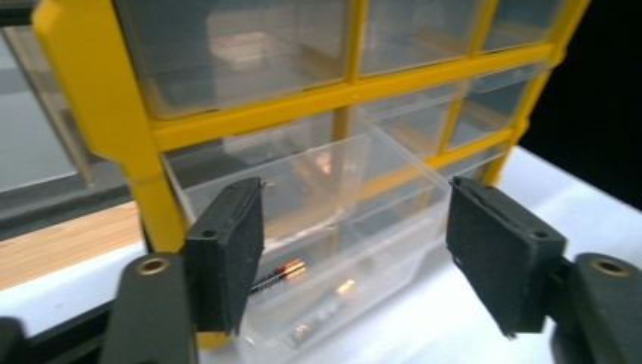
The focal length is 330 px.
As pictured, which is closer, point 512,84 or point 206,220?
point 206,220

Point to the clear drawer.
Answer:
[326, 228]

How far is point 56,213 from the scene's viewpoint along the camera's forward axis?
4.145ft

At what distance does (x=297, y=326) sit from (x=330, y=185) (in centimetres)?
8.8

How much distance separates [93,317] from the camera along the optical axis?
0.204 feet

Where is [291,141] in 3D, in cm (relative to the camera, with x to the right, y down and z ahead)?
(-2.0, -2.7, 22.2)

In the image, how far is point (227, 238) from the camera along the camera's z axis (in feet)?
0.23

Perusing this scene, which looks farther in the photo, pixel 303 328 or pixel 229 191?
pixel 303 328

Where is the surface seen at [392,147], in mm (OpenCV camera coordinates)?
(42, -20, 192)

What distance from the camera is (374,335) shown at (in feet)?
1.00

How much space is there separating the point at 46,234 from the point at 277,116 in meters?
0.38

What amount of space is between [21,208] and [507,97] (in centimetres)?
164.4

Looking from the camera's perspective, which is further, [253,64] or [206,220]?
[253,64]

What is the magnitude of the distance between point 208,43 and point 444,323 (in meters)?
0.31

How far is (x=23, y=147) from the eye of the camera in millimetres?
1221

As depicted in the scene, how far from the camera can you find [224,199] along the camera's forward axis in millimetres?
88

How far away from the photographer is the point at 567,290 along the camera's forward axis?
0.07 meters

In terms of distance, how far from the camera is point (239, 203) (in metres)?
0.09
